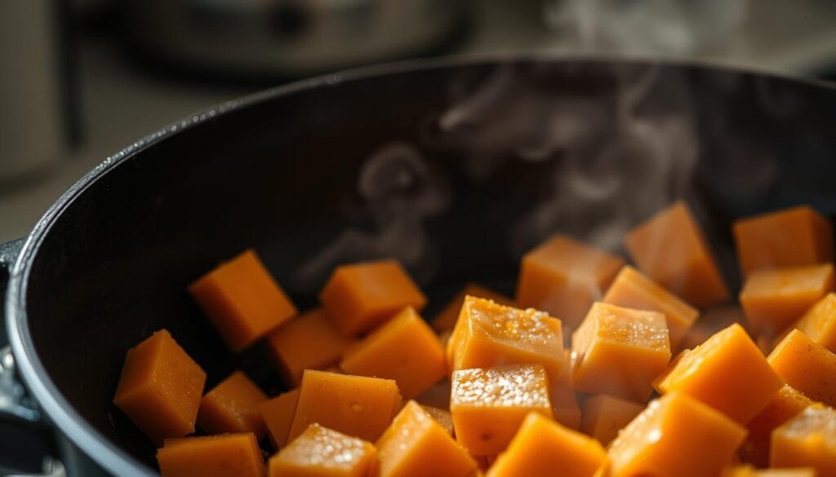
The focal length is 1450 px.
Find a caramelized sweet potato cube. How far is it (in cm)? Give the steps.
Location: (726, 375)
Opposite edges: (672, 368), (782, 383)
Size in pixels = sqrt((782 - 672)**2 + (383 - 368)**2) = 111 px
True size ~ 2.6 cm
Distance from the camera = focal length * true size / size in pixels = 1450 * 2.6 / 111 = 34.0 cm
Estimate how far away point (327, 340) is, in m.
0.415
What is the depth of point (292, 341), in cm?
41.3
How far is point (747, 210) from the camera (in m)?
0.453
